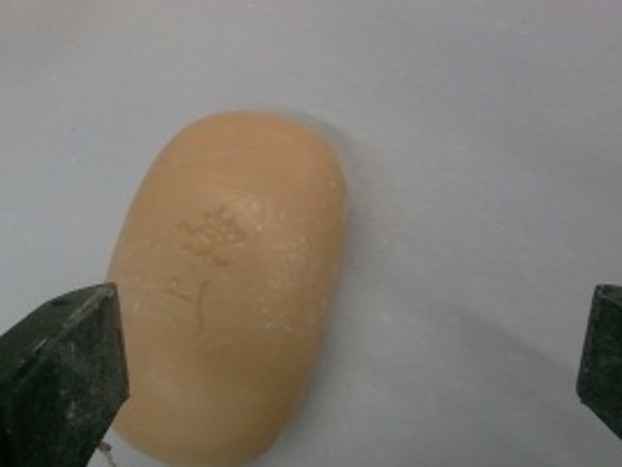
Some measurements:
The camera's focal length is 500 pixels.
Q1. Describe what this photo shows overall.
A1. A rounded, orange-tan bar that looks like soap lies on a plain pale grey surface, with a faint worn design pressed into its top. The dark tips of a gripper show at the left and right edges of the picture.

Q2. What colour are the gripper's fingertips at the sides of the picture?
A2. Black or very dark grey

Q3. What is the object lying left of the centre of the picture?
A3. It looks like a bar of soap with a worn design pressed into it.

Q4. Tell me how wide the object seen at (227, 283) is. Report lengths in centimeters.
A4. Close to 5 cm.

